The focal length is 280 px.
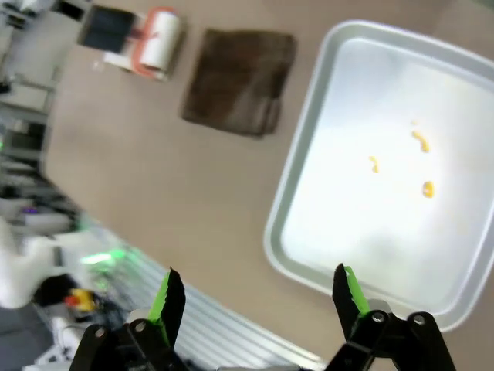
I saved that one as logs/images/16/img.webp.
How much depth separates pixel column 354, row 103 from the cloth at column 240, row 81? Approximately 6.3 cm
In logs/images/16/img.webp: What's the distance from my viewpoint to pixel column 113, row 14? Approximately 39.5 cm
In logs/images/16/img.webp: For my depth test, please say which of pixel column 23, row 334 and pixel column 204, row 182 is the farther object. Pixel column 23, row 334
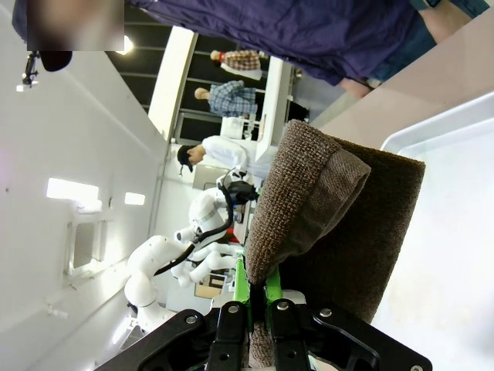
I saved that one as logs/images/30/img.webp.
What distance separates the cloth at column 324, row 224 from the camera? Approximately 12.1 cm
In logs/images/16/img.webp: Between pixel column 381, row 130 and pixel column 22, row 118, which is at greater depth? Pixel column 22, row 118
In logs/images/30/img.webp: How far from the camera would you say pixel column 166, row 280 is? Approximately 521.6 cm
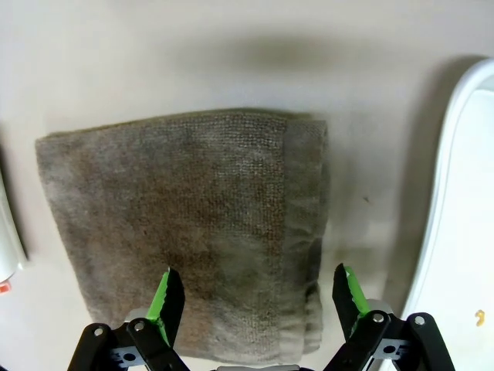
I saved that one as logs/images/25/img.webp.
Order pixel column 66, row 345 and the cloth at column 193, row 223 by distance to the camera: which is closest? The cloth at column 193, row 223
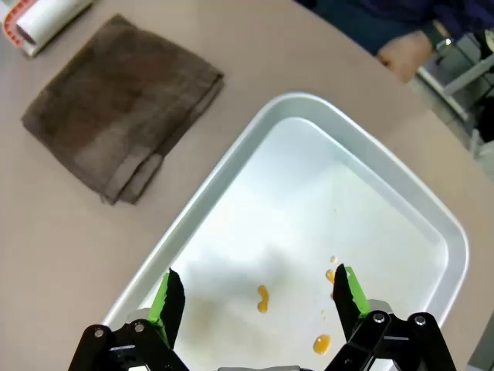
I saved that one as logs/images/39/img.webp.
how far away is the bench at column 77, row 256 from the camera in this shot Approximately 22.6 cm
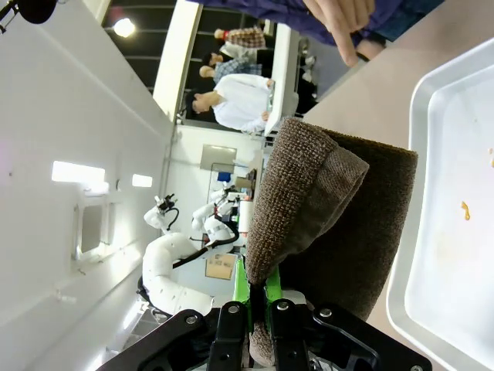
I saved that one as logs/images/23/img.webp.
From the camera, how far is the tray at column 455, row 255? Approximately 26.7 cm
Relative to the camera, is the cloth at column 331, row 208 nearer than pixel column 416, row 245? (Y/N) Y
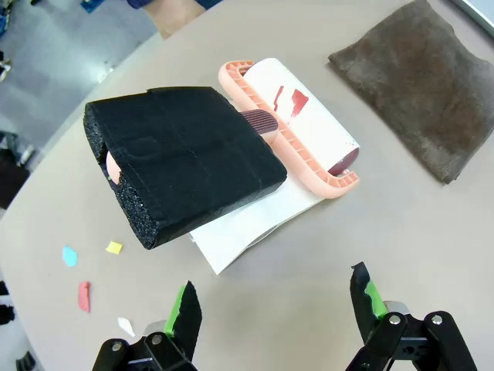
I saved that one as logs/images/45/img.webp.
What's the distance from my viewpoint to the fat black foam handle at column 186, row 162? Approximately 12.7 cm
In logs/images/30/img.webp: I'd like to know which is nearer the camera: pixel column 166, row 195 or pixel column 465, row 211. Pixel column 465, row 211
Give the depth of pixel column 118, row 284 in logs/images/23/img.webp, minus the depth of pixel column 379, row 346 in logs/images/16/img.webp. 350.5 cm
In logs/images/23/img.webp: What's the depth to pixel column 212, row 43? Approximately 557.4 cm
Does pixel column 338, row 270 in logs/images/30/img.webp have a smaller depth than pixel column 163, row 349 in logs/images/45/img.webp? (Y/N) N
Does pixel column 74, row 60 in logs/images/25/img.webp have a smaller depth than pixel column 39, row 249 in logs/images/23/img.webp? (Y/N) Y
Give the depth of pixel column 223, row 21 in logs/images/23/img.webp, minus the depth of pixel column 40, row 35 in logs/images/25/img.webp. 547.3 cm
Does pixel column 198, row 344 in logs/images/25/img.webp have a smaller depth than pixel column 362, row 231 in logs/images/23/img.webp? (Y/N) N
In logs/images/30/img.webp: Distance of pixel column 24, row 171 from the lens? Approximately 162.3 cm
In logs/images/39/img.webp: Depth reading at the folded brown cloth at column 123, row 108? Approximately 24.5 cm
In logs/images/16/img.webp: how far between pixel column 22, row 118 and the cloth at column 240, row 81 Approximately 197.0 cm
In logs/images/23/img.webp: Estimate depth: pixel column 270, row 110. Approximately 204.6 cm
